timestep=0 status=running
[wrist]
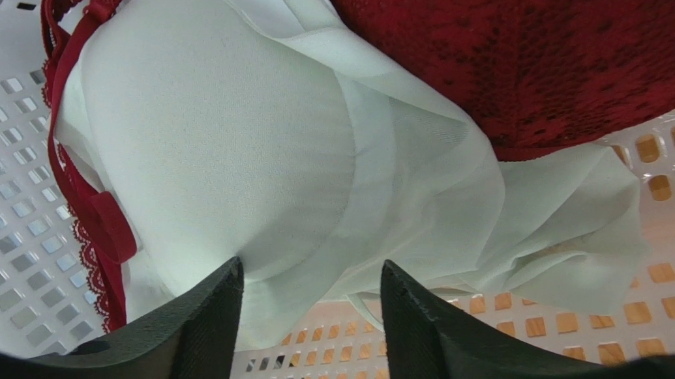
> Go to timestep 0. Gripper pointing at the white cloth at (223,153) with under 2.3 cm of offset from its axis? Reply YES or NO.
NO
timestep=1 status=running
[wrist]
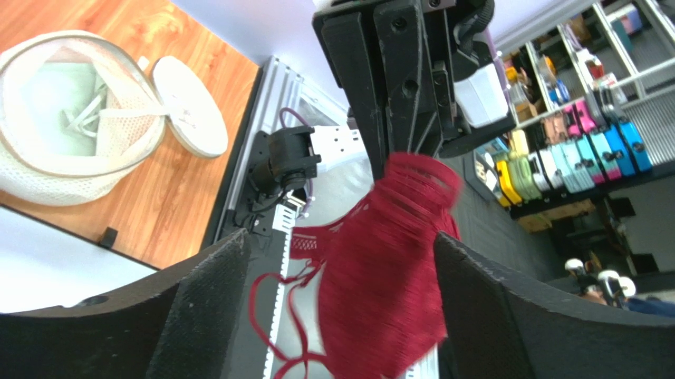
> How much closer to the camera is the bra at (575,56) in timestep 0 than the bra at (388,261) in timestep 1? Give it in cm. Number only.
5.9
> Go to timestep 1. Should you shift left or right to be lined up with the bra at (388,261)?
right
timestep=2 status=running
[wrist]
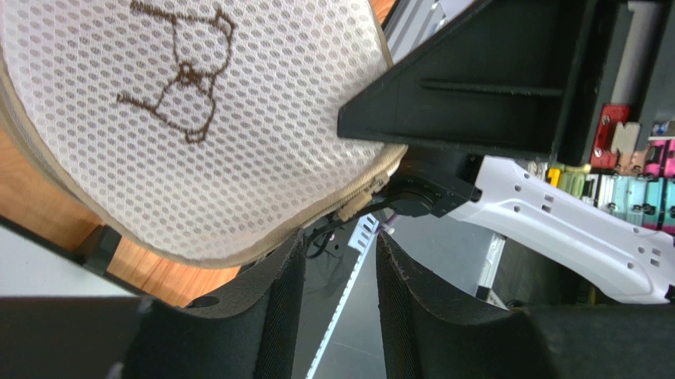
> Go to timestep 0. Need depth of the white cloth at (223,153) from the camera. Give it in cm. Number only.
13.9
